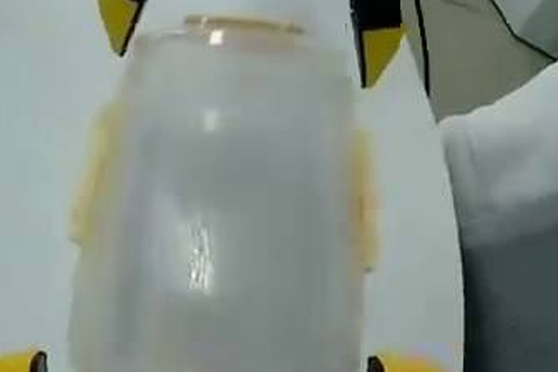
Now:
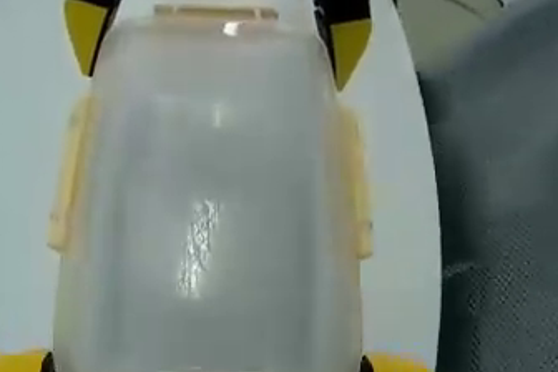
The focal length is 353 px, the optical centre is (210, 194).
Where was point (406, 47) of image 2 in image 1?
[451, 207]
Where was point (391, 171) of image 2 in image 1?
out of view
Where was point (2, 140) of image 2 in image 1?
out of view
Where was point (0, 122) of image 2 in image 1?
out of view
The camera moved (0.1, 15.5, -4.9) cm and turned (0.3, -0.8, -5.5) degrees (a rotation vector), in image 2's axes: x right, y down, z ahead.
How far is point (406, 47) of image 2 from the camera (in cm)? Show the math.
In image 1: (451, 207)
Lens distortion: too large to triangulate
Depth ≈ 25.4 cm
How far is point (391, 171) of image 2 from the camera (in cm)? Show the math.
In image 1: out of view, so can't triangulate
Depth ≈ 21.0 cm
